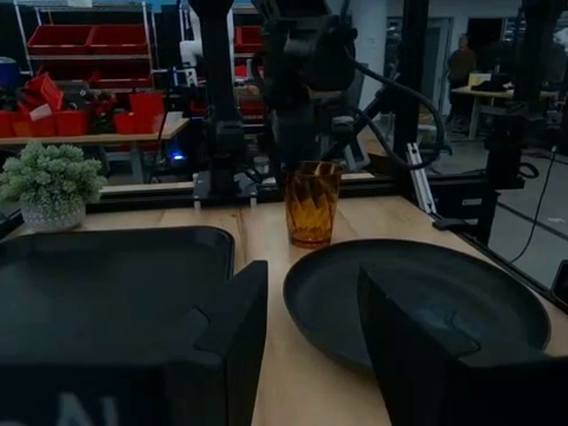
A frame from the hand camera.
Between the spot at (304, 207) and the spot at (515, 114), what's closest to the camera? Answer: The spot at (304, 207).
Tell me: the spot at (236, 159) or the spot at (279, 75), which is nearer the camera? Answer: The spot at (279, 75).
Does the spot at (444, 281) lie farther from the camera than the spot at (393, 402)? Answer: Yes.
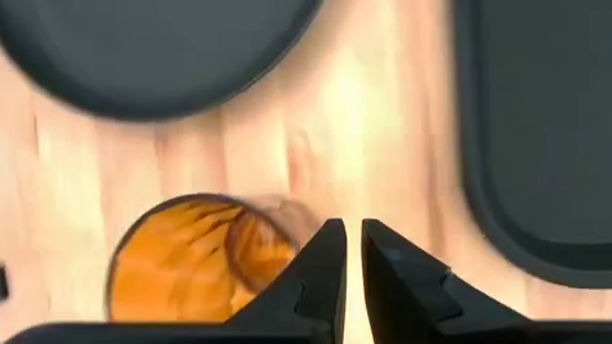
Between the spot at (575, 98) and the spot at (318, 312), what's closest to the camera? Answer: The spot at (318, 312).
Tell me: the spot at (66, 44) or the spot at (601, 237), which is nearer the camera? Answer: The spot at (601, 237).
Does the spot at (514, 260) lie farther from the camera than the spot at (272, 132)? Answer: No.
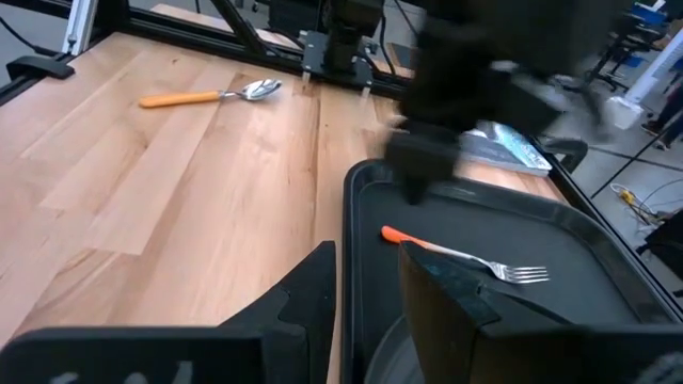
Between the spot at (65, 228) and the spot at (432, 34), what's closest to the camera? Answer: The spot at (432, 34).
Tell me: the spot at (268, 234) or the spot at (413, 244), which is nearer the camera? Answer: The spot at (413, 244).
Does the spot at (557, 365) lie farther from the camera than the spot at (475, 290)? Answer: No.
